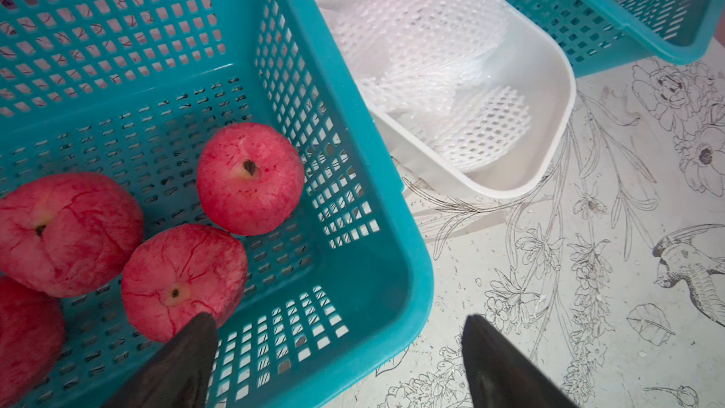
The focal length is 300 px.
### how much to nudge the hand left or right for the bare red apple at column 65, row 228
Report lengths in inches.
5.8 in to the left or so.

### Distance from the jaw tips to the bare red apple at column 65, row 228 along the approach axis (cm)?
Roughly 6.5 cm.

